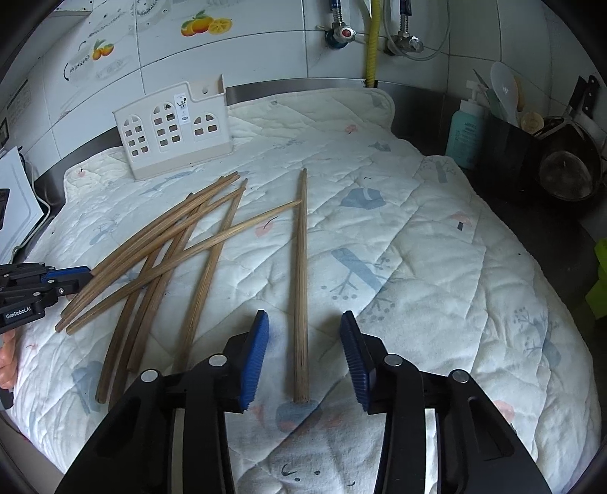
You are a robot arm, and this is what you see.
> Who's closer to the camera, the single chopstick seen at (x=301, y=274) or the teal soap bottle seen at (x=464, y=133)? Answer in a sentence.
The single chopstick is closer.
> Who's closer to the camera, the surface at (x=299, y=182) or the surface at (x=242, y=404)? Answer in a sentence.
The surface at (x=242, y=404) is closer.
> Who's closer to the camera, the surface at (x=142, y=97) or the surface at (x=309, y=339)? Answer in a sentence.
The surface at (x=309, y=339) is closer.
